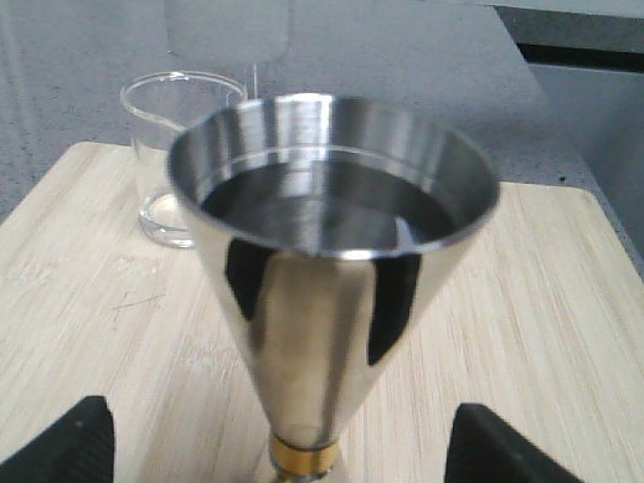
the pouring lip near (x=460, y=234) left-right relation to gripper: right
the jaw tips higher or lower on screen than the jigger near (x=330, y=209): lower
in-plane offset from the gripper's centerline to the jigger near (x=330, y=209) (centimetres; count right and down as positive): [+0.8, -4.4]
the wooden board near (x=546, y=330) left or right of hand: right
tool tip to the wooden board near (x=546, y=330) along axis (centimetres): 11.2
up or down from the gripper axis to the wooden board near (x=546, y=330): down
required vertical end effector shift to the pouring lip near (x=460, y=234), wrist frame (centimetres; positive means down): -4.7
